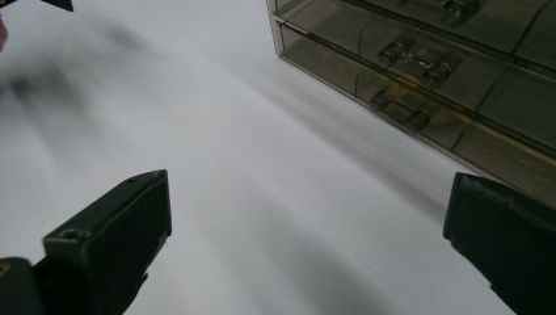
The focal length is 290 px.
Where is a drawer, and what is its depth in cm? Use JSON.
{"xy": [453, 70], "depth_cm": 13.4}
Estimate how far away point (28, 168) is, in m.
0.228
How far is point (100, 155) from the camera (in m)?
0.221
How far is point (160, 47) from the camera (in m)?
0.286
